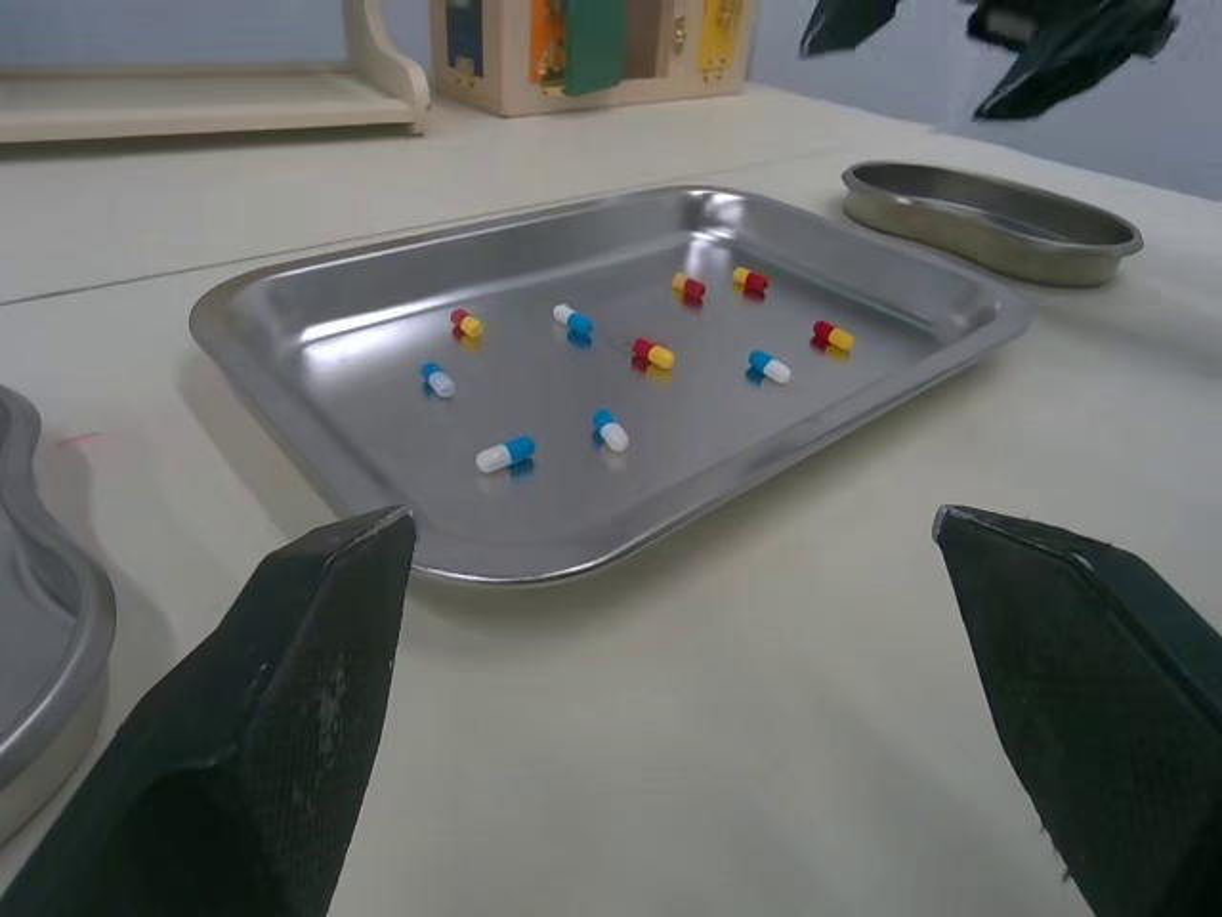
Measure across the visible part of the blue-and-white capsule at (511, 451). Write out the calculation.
Real size ≈ 2.0 cm
Edge pixels: (477, 465), (533, 444)
Size in the image = sqrt((533 - 477)^2 + (465 - 444)^2) = 60 px
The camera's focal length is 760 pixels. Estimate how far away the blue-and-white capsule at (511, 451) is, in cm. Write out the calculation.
Depth = focal length * real size / size in the image = 760 * 2.0 / 60 = 25.3 cm
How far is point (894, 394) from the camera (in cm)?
25.8
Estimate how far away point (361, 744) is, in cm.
7.9
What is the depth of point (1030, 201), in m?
0.499
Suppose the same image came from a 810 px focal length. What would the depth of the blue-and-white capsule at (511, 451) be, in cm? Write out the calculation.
Depth = focal length * real size / size in the image = 810 * 2.0 / 60 = 27.0 cm
